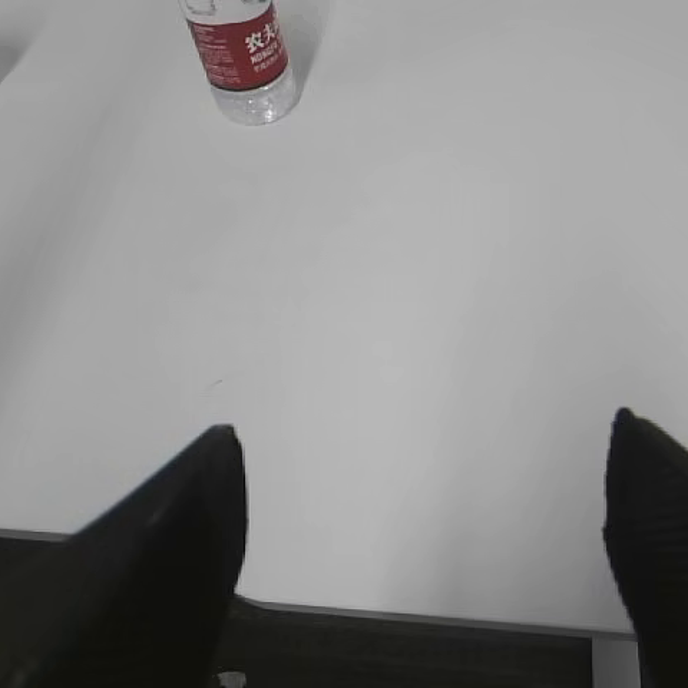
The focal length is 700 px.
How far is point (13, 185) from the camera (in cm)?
53.3
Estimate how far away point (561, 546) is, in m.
0.353
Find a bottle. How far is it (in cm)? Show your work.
Pixel: (238, 42)
Endpoints: (205, 67), (283, 43)
Size in pixels = sqrt((283 - 205)**2 + (67 - 43)**2) = 82 px
Actual size ~ 5.9 cm
Distance = focal length * actual size / size in pixels = 700 * 5.9 / 82 = 50.4 cm
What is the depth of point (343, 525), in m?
0.367
